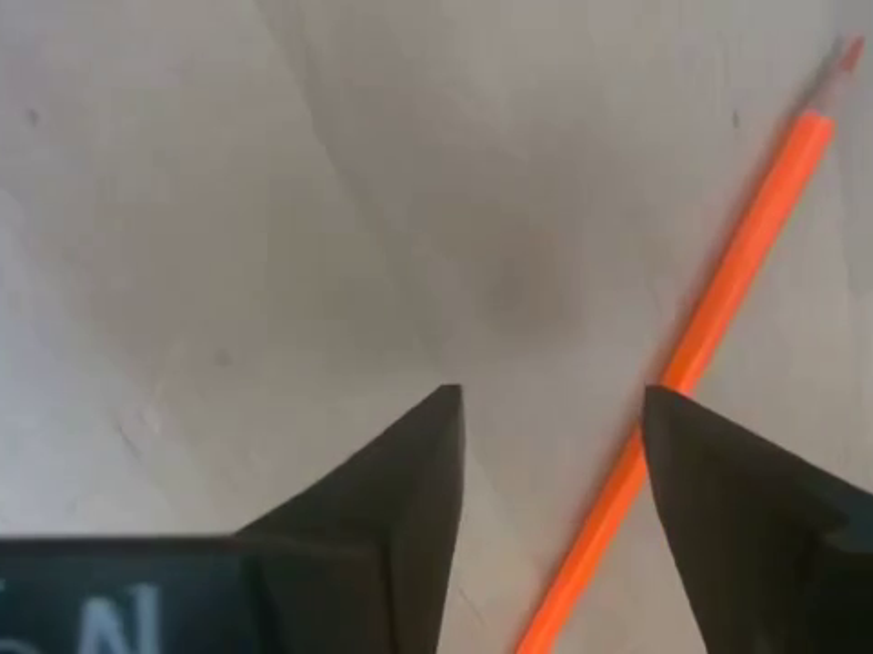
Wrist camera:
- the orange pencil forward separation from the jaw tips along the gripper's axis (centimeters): 2.6
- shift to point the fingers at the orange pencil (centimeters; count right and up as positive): [5.1, 5.1]
